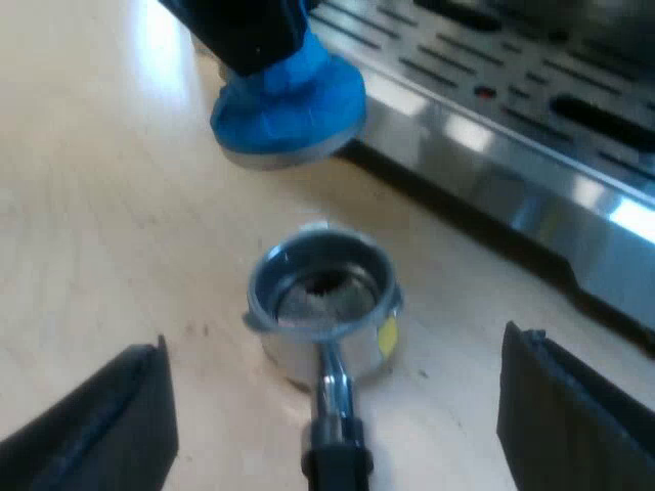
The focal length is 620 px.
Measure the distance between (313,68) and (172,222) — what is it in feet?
0.554

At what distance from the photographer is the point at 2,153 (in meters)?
0.364

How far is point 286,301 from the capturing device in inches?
10.51

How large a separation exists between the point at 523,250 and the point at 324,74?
0.165 m

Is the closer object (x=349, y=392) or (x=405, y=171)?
(x=349, y=392)

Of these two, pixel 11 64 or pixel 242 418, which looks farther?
pixel 11 64

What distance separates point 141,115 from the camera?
388mm

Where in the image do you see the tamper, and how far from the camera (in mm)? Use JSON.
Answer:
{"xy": [290, 107], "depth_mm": 182}

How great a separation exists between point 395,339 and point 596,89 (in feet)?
0.520

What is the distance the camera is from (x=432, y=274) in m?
0.300

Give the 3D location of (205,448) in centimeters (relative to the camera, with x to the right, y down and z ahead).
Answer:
(-5.1, 7.5, 24.4)

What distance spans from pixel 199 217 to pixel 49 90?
0.163 meters

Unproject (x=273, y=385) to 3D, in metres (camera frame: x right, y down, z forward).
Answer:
(-0.026, 0.054, 0.262)

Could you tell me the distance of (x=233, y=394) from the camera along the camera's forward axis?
259 millimetres

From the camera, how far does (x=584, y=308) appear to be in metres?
0.285

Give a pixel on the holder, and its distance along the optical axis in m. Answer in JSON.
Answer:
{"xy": [322, 292], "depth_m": 0.272}

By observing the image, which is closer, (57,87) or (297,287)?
(297,287)

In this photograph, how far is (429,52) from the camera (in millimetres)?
326

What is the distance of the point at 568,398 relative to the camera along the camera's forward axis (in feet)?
0.293
